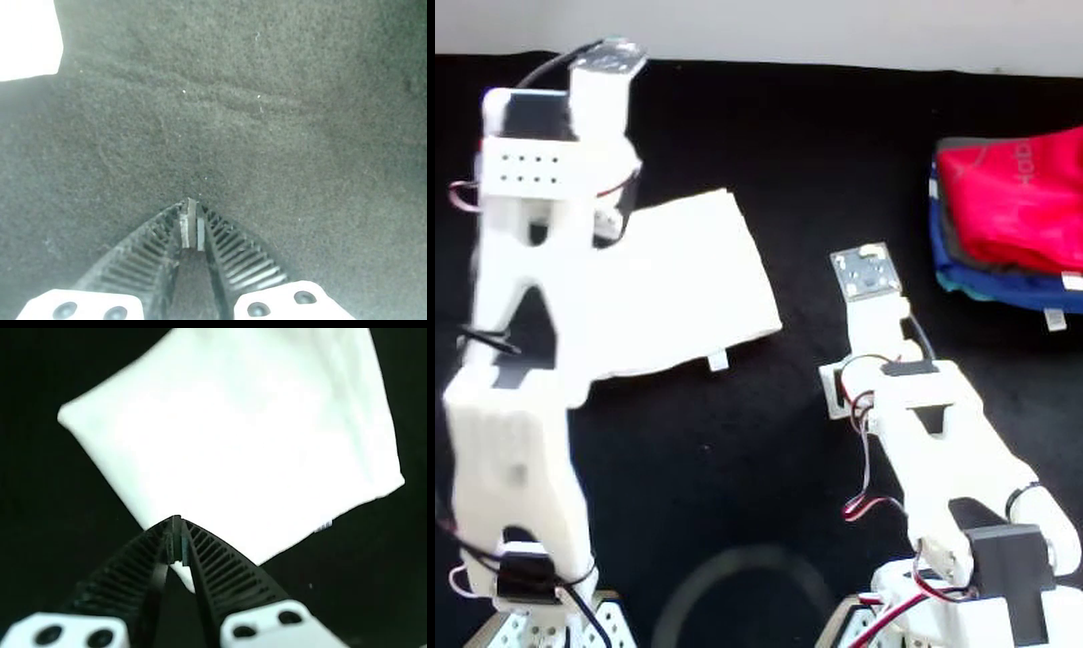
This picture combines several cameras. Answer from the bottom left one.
Guess how far the spot at 333,434 is from the lens.
[1] 154 mm [2] 216 mm [3] 302 mm [4] 110 mm
[2] 216 mm
Is the distance from the camera to the spot at 87,439 greater than the distance to the spot at 41,626?
[1] No [2] Yes
[2] Yes
what is distance between the white shirt at 240,441 and the spot at 41,626
[1] 17 mm [2] 81 mm [3] 37 mm [4] 175 mm
[4] 175 mm
How far is it from the spot at 76,550 over to the spot at 357,516?
[1] 146 mm [2] 97 mm [3] 221 mm
[3] 221 mm
need distance the spot at 87,439 to the spot at 73,346
[1] 66 mm [2] 43 mm
[1] 66 mm
Tell me the distance between the camera and the white shirt at 240,441.
[1] 222 mm [2] 131 mm
[1] 222 mm
What's the z-distance of the spot at 73,346 from the camera?
[1] 217 mm [2] 76 mm [3] 128 mm
[1] 217 mm
Less than 500 mm from the camera: is that where the spot at 357,516 is?
[1] Yes [2] No
[1] Yes
